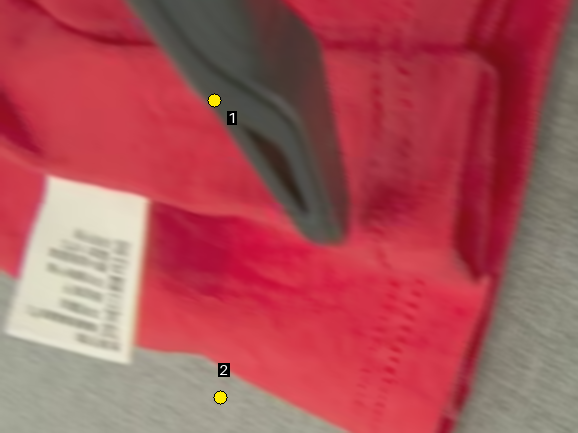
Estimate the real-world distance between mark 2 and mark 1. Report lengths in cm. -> 12.9 cm
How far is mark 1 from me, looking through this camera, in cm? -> 8.5 cm
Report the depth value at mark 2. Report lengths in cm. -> 19.8 cm
